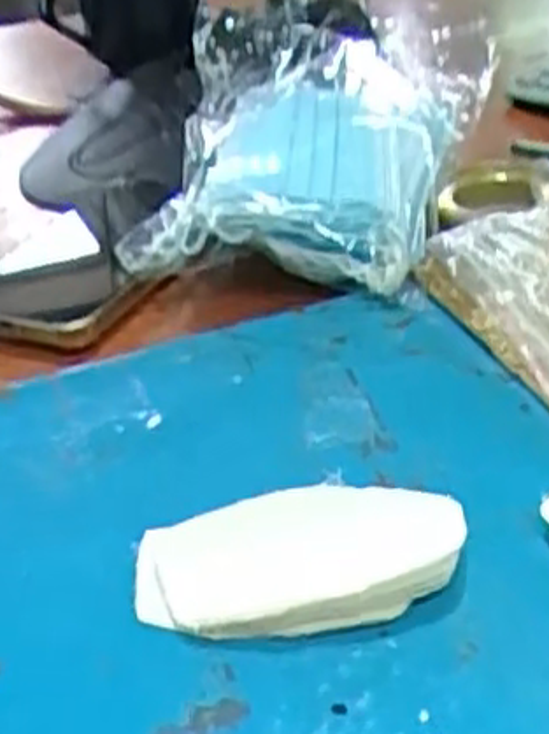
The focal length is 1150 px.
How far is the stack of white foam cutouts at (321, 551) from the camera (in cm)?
36.9
